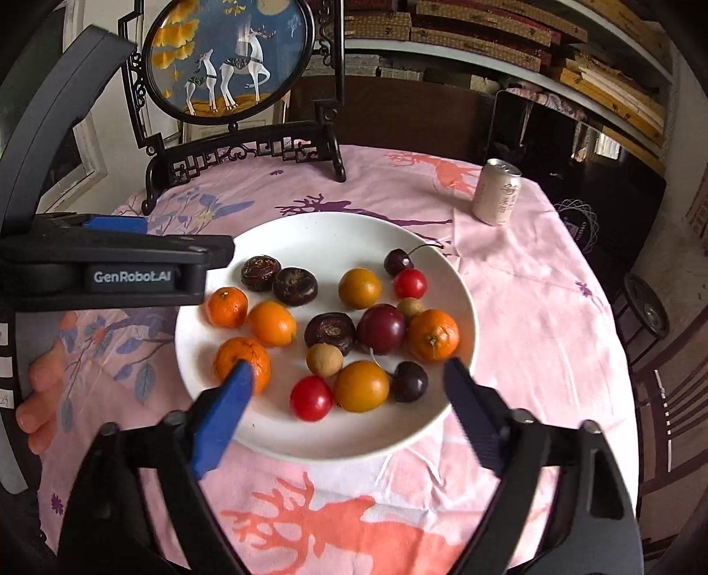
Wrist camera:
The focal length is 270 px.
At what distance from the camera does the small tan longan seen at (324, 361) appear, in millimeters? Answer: That's 178 mm.
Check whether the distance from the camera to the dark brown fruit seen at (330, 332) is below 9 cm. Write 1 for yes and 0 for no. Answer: 0
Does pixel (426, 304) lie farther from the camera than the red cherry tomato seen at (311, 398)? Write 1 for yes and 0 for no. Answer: 1
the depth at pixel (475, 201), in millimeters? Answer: That's 366 mm.
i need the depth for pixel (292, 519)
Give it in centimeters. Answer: It's 13.2 cm away.
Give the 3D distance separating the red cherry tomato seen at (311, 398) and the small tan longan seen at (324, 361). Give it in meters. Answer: 0.027 m or so.
